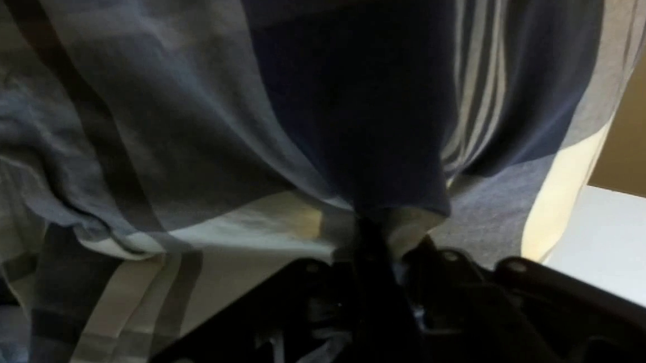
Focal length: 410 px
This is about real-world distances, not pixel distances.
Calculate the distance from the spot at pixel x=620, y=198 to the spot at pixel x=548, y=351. approximately 112.8 cm
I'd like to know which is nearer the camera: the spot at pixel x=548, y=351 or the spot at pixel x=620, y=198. the spot at pixel x=548, y=351
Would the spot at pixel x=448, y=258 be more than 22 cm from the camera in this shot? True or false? false
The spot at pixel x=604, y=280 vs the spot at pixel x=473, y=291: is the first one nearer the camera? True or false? false
